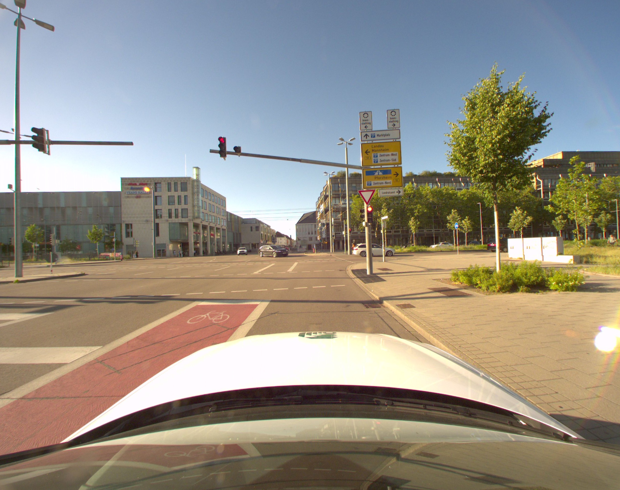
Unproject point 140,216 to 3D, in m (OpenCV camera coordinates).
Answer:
(-45.45, -7.05, 60.58)

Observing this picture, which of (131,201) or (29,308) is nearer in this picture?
(29,308)

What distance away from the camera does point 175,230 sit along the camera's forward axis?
2415 inches

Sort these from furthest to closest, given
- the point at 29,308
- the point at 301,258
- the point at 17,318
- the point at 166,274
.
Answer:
the point at 301,258 → the point at 166,274 → the point at 29,308 → the point at 17,318

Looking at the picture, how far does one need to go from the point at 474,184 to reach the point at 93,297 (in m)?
12.5

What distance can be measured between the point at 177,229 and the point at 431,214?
6776 centimetres

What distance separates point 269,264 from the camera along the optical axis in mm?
18968

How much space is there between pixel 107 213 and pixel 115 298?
2841 inches

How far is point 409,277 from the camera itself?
9299mm

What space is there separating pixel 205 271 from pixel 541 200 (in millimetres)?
81057

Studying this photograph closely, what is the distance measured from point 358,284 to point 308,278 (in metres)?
2.59

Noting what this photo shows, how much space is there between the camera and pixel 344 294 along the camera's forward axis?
685 centimetres

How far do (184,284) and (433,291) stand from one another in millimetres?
9145

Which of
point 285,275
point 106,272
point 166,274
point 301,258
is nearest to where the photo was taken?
point 285,275

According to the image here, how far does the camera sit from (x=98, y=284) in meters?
9.78

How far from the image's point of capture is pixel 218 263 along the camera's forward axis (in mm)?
21168

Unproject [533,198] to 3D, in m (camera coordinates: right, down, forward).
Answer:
(55.99, -11.24, 59.28)

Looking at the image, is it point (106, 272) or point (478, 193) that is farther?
point (106, 272)

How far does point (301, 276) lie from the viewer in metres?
11.1

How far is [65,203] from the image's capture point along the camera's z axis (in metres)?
59.3

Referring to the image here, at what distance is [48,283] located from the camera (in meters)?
10.2

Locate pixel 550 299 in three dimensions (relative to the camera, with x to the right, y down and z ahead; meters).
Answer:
(5.21, 1.22, 5.11)

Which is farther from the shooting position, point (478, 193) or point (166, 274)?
point (166, 274)
